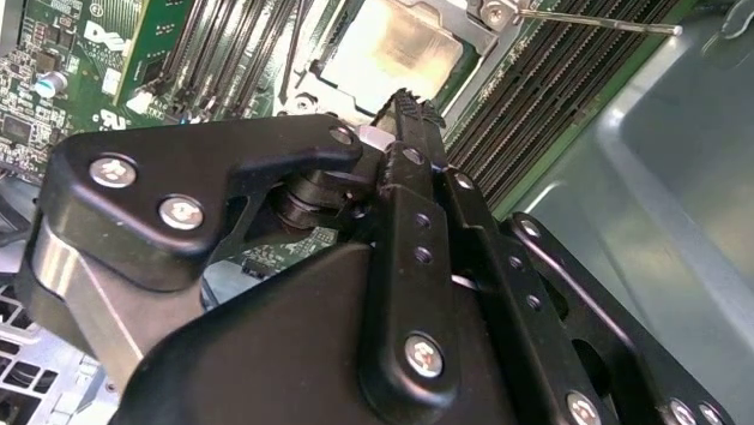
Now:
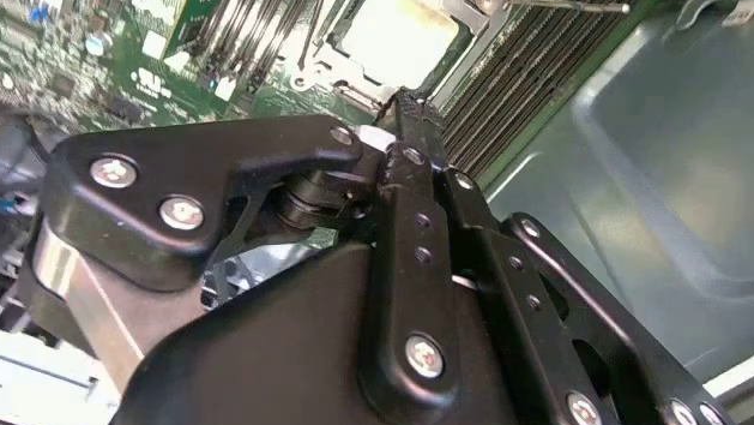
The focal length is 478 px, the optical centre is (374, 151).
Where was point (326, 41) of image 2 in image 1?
[309, 70]
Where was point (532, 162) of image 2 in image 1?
[552, 193]
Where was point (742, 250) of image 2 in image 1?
out of view
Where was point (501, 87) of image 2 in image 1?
[515, 110]
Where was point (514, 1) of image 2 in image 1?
[527, 14]
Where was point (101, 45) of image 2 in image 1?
[52, 85]
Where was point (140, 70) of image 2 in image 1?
[102, 111]
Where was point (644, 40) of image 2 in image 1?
[680, 50]
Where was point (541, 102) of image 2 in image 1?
[560, 126]
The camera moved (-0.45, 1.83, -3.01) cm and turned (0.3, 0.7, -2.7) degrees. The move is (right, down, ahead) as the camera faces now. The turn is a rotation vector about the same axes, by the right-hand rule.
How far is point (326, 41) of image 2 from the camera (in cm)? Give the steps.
Same point in image 1: (309, 70)
Lens distortion: small
With the camera's turn undone = (309, 70) rotated by (-0.3, -0.7, 2.7) degrees = (307, 69)
Disparity in y = 69 - 41 = 28 px
Pixels from centre = 69 - 151 = -82 px
Depth = (focal length * move down - pixels from centre * move ahead) / disparity = (478 * 1.83 - (-82) * (-3.01)) / 28 = (874.74 - 246.82) / 28 = 627.92 / 28 = 22.4 cm
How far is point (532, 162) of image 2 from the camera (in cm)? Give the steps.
Same point in image 1: (552, 193)
Lens distortion: small
With the camera's turn undone = (552, 193) rotated by (-0.3, -0.7, 2.7) degrees = (543, 204)
Disparity in y = 204 - 162 = 42 px
Pixels from centre = 204 - 151 = 53 px
Depth = (focal length * move down - pixels from centre * move ahead) / disparity = (478 * 1.83 - 53 * (-3.01)) / 42 = (874.74 - (-159.53)) / 42 = 1034.27 / 42 = 24.6 cm
